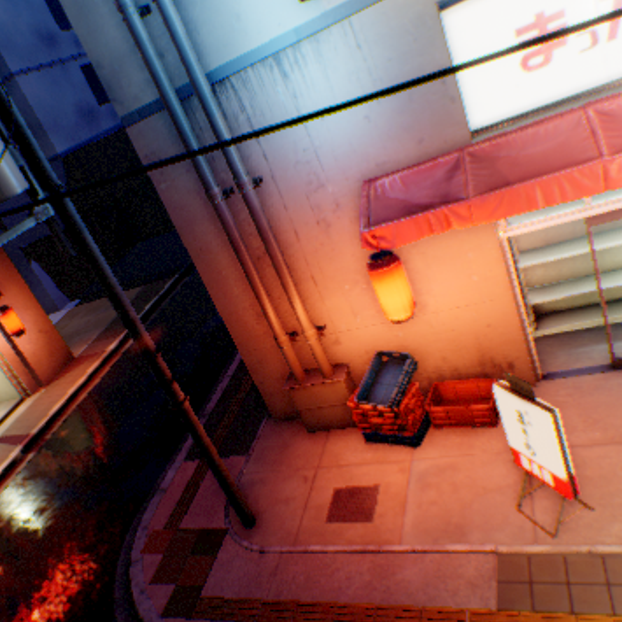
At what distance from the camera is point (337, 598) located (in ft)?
21.9

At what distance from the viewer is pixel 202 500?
29.9ft

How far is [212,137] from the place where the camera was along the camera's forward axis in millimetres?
7884

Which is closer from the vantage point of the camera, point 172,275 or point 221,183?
point 221,183

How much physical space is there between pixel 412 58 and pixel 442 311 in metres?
3.41

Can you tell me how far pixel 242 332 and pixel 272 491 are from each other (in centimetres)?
267

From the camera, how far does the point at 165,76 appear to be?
730 centimetres

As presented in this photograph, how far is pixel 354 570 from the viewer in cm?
694

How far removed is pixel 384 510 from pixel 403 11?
614cm

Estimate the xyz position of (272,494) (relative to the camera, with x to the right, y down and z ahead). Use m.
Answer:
(-0.65, 2.91, 8.65)

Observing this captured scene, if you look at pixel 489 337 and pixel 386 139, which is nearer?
pixel 386 139

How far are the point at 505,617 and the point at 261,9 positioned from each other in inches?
288

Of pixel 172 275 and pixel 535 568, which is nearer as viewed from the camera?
pixel 535 568

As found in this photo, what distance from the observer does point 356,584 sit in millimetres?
6752

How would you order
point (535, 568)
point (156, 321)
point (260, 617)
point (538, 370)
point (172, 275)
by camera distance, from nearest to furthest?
point (535, 568)
point (260, 617)
point (538, 370)
point (156, 321)
point (172, 275)

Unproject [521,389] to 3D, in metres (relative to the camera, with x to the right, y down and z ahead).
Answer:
(2.12, 0.84, 6.11)

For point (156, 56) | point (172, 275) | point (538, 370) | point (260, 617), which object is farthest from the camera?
point (172, 275)

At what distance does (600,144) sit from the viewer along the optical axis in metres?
6.30

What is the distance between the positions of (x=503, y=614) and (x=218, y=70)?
718 cm

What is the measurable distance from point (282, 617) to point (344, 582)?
0.86 meters

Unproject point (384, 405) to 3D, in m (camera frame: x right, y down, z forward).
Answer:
(1.04, 1.45, 8.59)

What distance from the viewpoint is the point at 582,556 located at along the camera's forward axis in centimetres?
621

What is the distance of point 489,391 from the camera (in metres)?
8.80
